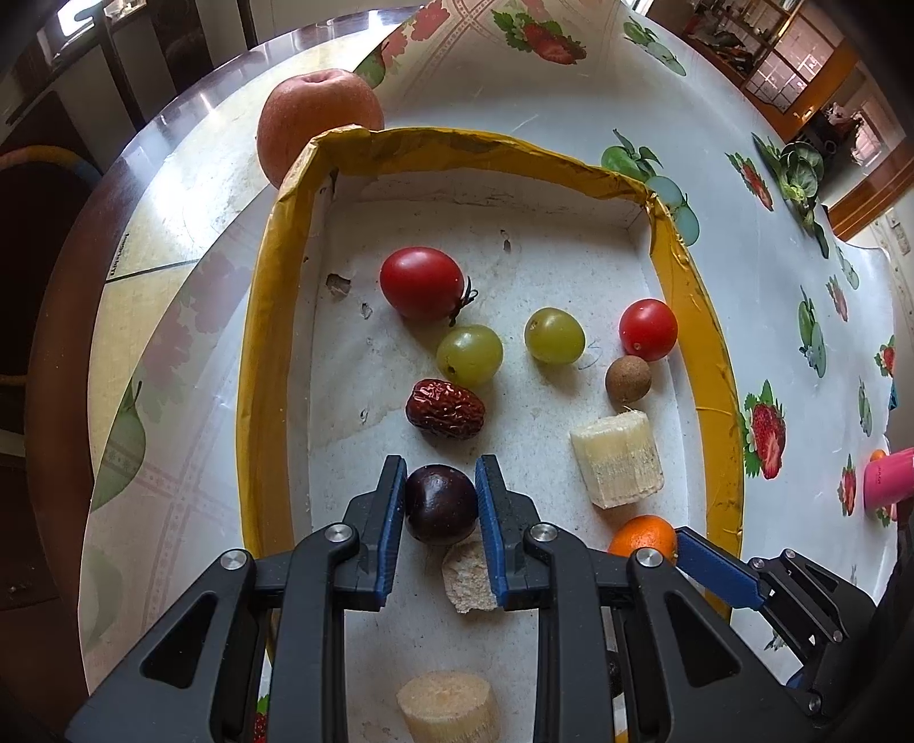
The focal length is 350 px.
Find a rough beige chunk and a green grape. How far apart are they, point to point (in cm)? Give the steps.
Rough beige chunk: pixel (465, 576), depth: about 11.2 cm
Green grape: pixel (469, 355), depth: about 12.9 cm
Offset across the image: about 8.0 cm
Depth offset = 12.9 - 11.2 = 1.7 cm
Total distance = sqrt(offset across the image^2 + depth offset^2) = sqrt(8.0^2 + 1.7^2) = 8.2 cm
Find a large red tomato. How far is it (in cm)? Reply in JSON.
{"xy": [422, 282], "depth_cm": 12.8}
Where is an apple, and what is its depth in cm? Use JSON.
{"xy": [317, 123], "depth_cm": 12.1}
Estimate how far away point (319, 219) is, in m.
0.14
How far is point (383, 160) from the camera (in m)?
0.14
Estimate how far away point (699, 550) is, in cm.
10.6
